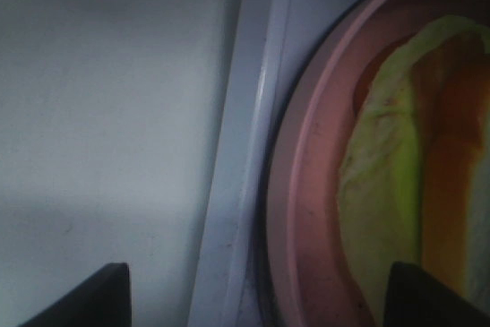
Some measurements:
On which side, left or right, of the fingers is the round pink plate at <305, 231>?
Right.
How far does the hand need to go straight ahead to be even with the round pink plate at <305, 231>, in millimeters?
69 millimeters.
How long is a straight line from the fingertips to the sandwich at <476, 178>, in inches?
4.6 inches.
